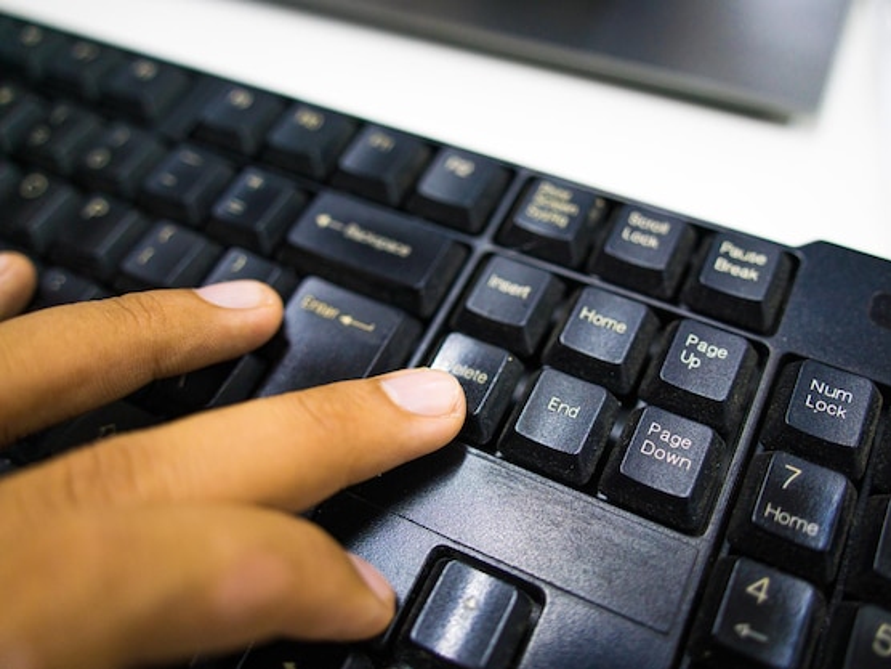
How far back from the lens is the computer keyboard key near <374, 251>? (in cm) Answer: about 24.5 centimetres
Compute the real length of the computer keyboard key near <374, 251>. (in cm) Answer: about 3.4 centimetres
